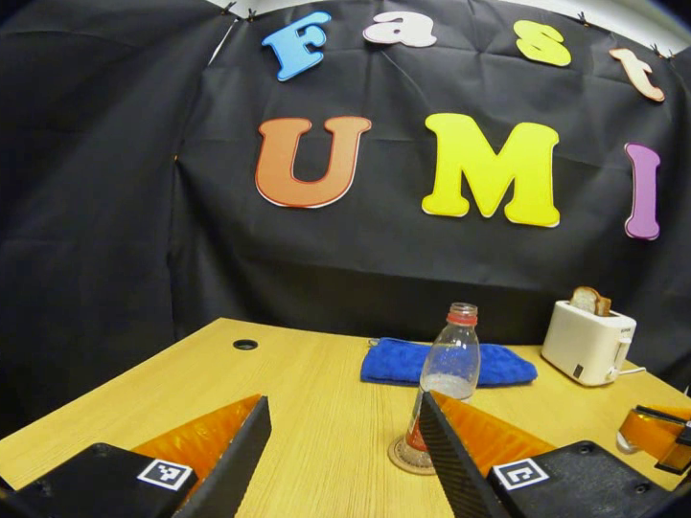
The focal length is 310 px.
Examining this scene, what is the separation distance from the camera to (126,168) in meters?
0.591

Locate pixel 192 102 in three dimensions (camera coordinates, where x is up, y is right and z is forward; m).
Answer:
(0.557, -0.474, 0.750)

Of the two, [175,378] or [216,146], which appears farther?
[216,146]

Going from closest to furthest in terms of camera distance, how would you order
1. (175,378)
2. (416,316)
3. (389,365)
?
(175,378) < (389,365) < (416,316)

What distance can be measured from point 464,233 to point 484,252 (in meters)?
0.067

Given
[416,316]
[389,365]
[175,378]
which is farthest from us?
[416,316]

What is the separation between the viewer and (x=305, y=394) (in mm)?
416

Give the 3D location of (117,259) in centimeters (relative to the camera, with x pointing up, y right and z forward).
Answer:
(0.7, -55.9, 60.1)

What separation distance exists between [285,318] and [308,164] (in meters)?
0.443

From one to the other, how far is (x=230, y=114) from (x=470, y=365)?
35.43 inches

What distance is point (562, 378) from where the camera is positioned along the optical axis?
0.457 m

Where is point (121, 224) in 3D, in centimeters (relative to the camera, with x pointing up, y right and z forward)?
(10.5, -55.0, 60.3)

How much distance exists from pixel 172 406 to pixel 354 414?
10.03 inches

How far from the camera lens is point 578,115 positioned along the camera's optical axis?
0.567m

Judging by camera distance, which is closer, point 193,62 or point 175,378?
point 175,378

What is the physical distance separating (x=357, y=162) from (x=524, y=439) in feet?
2.340

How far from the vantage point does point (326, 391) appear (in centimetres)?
43.5

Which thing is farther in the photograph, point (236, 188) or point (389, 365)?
point (236, 188)

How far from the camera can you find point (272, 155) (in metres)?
0.746

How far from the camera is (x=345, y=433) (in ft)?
1.067

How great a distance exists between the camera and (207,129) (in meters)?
0.755

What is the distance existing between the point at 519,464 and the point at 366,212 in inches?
26.01

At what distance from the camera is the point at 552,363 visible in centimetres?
52.7
